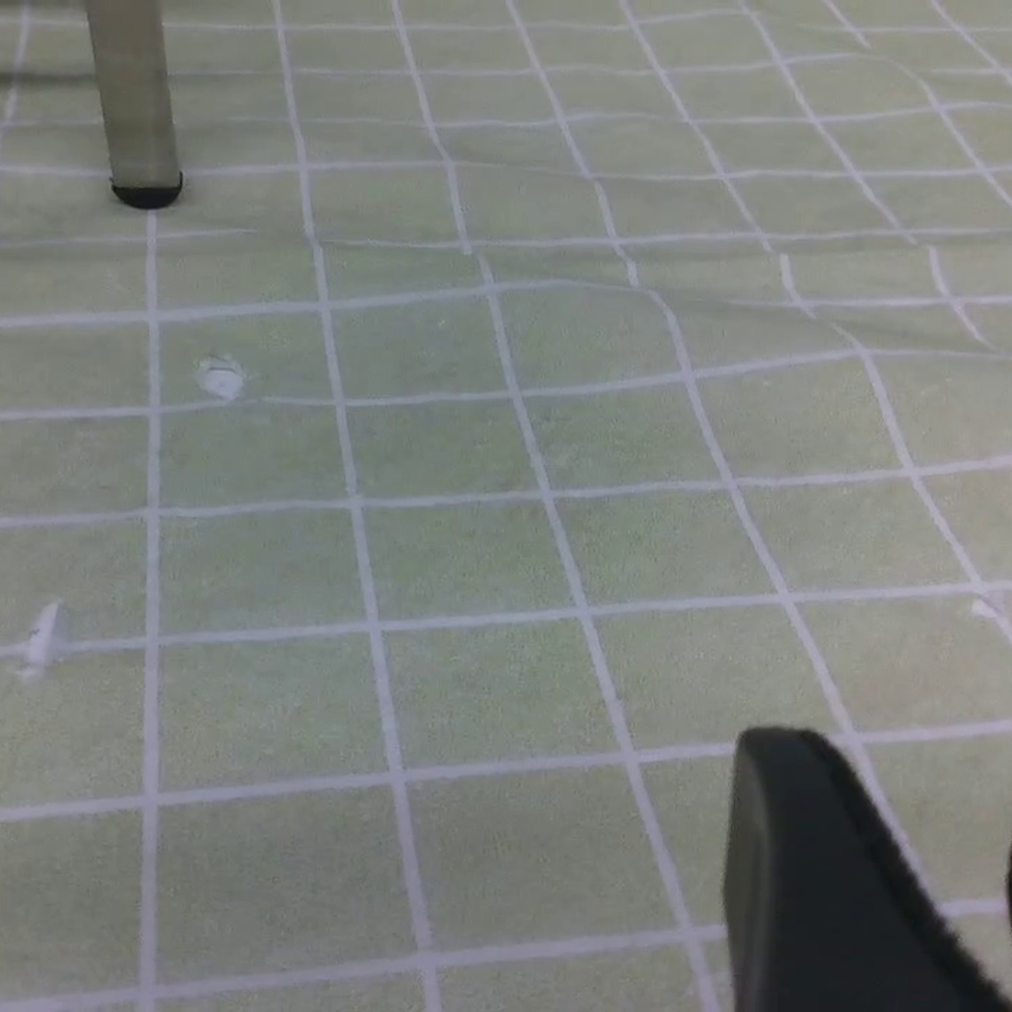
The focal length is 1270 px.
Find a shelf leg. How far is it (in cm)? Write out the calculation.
Position in the image: (130, 111)
Endpoints: (102, 107), (170, 97)
Apparent size = sqrt((170 - 102)^2 + (107 - 97)^2) = 69 px
True size ≈ 2.0 cm
Depth = focal length * true size / apparent size = 1270 * 2.0 / 69 = 36.8 cm
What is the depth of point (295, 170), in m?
0.41
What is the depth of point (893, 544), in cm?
31.2
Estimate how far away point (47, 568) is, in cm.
28.6
